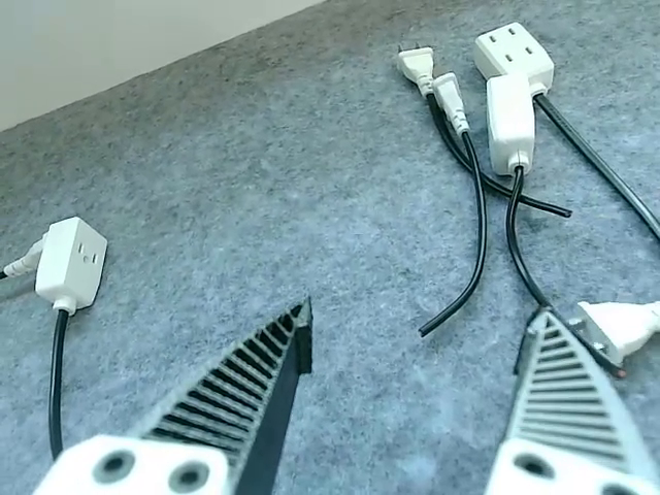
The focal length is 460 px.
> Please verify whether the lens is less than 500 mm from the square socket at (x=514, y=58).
Yes
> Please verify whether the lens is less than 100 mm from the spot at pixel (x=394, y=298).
No
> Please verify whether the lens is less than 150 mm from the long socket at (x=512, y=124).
No
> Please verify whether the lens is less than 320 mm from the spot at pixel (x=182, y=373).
Yes
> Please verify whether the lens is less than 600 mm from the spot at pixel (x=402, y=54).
Yes
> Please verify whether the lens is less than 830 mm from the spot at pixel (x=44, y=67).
Yes
